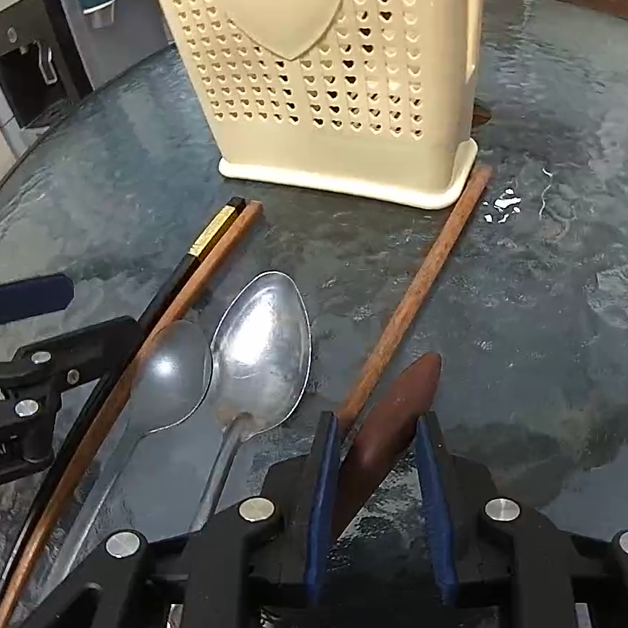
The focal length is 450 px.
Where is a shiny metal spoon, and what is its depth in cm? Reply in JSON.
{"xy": [172, 383], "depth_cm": 14.9}
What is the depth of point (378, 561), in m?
0.115
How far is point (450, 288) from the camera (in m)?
0.172
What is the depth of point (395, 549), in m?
0.117
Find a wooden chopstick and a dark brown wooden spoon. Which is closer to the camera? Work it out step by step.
Wooden chopstick: pixel (249, 216), depth ≈ 20.3 cm
Dark brown wooden spoon: pixel (385, 432), depth ≈ 12.4 cm
Compare the depths: 12.4 < 20.3
Answer: dark brown wooden spoon
